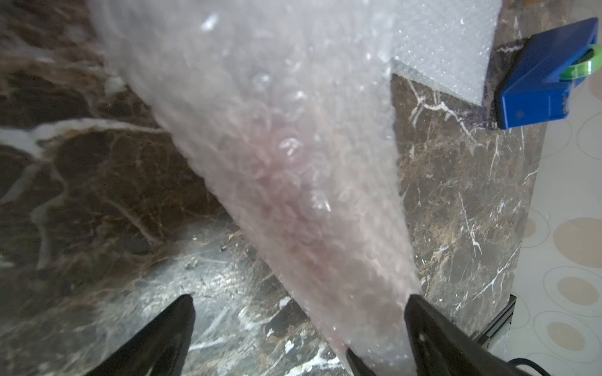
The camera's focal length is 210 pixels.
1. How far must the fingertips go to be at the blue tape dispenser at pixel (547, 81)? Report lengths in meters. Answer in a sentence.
It's 0.412 meters.
